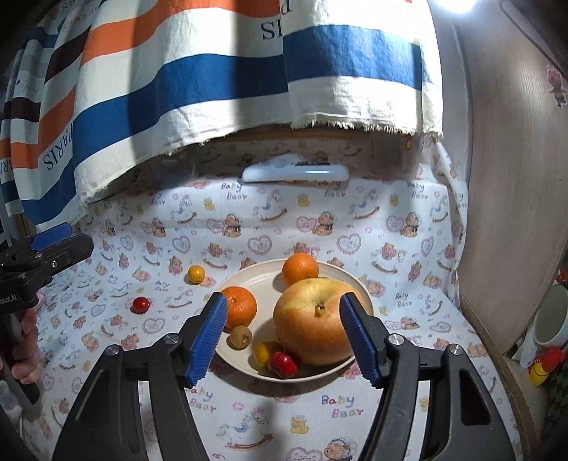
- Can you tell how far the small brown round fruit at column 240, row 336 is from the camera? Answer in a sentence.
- That's 20.9 cm.
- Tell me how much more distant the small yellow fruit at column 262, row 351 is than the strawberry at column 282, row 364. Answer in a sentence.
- It's 2.5 cm farther away.
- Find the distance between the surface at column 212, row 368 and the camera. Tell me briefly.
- About 18.9 cm from the camera.
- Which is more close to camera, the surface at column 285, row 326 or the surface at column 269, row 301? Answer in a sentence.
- That would be the surface at column 285, row 326.
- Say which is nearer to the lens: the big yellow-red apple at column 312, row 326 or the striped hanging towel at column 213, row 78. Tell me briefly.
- Closer: the big yellow-red apple
